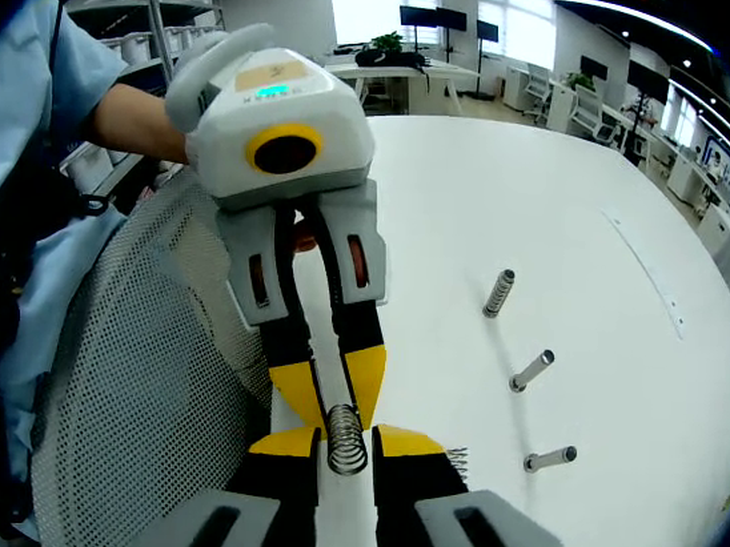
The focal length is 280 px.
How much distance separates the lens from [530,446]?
0.177 m

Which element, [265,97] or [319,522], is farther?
[319,522]

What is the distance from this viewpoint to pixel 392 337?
258mm

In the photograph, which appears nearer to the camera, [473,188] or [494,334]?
[494,334]

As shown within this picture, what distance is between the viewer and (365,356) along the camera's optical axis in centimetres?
13.3

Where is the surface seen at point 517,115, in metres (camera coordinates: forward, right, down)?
(3.185, 2.235, -2.341)

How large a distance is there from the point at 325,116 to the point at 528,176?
52.9cm

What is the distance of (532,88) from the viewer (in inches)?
112.01

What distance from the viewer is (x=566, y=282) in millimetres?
292

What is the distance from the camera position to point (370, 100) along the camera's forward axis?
2740 mm

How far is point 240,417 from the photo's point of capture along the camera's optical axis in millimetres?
225

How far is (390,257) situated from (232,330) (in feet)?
0.637

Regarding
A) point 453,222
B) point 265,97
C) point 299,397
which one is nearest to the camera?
point 265,97

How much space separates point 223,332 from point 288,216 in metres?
0.170

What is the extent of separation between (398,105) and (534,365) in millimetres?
3149

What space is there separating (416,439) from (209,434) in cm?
19.8

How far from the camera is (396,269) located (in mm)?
314

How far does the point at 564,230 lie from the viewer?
0.358 meters

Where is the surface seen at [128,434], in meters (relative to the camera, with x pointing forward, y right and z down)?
(0.121, -0.168, 0.112)

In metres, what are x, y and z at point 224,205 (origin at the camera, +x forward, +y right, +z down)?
(0.122, -0.068, -0.034)

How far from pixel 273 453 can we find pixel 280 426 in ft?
0.497

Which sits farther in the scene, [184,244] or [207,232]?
[207,232]

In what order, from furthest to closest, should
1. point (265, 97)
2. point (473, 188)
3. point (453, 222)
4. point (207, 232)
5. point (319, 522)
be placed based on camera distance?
point (473, 188)
point (453, 222)
point (207, 232)
point (319, 522)
point (265, 97)
